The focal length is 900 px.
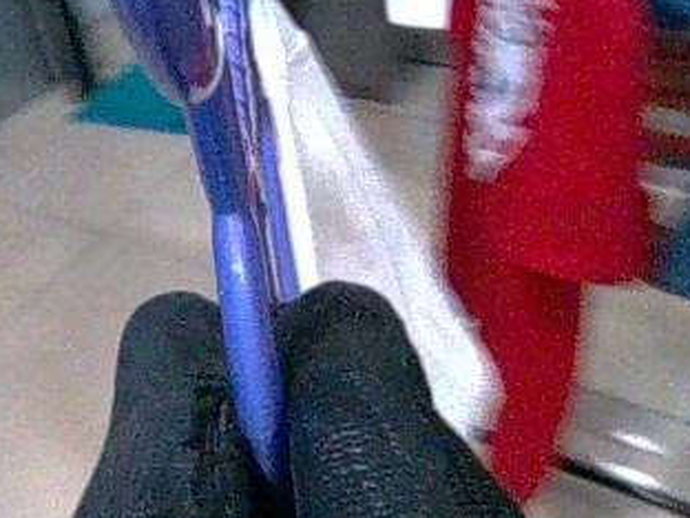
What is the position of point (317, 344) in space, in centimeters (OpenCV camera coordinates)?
(-0.3, 0.8, 8.0)

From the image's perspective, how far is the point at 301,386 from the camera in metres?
0.075

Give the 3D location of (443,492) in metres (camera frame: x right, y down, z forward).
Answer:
(0.007, 0.016, 0.063)

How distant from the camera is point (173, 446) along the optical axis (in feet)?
0.224

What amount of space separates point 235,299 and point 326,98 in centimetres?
8.7

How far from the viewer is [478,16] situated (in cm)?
66.8

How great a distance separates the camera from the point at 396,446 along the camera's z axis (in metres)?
0.065

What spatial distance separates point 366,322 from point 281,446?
17 millimetres

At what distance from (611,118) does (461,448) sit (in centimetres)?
50.5

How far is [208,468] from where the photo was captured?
67 millimetres

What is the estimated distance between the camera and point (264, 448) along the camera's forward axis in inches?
2.78

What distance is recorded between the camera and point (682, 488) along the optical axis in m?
1.087

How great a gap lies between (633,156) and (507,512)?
0.528 metres

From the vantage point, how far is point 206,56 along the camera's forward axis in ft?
0.224

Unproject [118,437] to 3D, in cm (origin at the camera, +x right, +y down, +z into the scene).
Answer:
(-1.9, 1.5, 7.2)

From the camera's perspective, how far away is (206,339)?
81 mm

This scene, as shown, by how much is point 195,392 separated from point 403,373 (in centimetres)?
1.7
